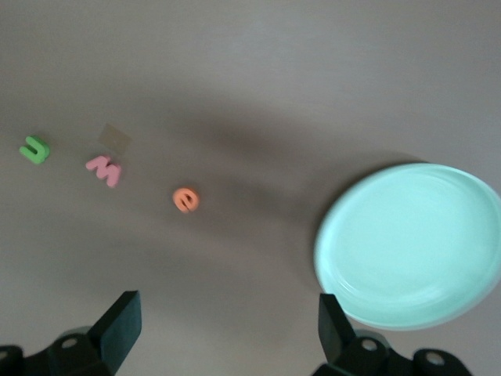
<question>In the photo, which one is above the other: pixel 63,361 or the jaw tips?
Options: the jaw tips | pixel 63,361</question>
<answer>the jaw tips</answer>
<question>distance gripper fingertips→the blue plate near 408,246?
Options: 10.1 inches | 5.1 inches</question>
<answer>10.1 inches</answer>
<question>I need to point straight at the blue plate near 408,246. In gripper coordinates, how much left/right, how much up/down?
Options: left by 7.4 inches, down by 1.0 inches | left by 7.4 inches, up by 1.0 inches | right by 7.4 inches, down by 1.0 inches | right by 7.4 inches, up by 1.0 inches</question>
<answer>right by 7.4 inches, down by 1.0 inches</answer>
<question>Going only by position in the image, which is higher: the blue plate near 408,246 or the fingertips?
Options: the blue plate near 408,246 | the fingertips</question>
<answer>the blue plate near 408,246</answer>
